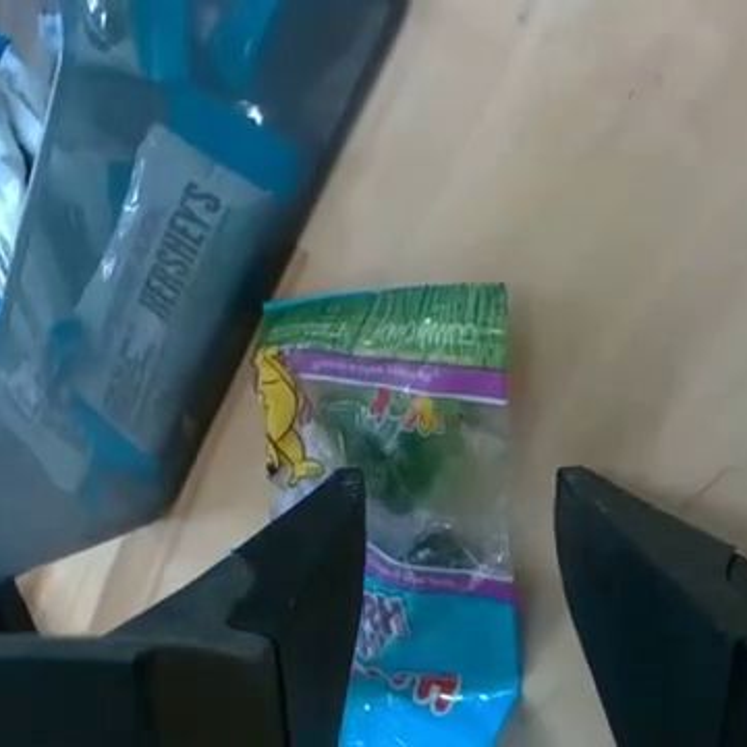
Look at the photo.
Q1. sideways offset the purple-multicolour candy at <393, 488> vs gripper
No need to be exact.
A1. 1 cm to the left

Q2. If the gripper moves 2 cm in the direction it points, is it still short of the purple-multicolour candy at <393, 488>, or not?
A2. no

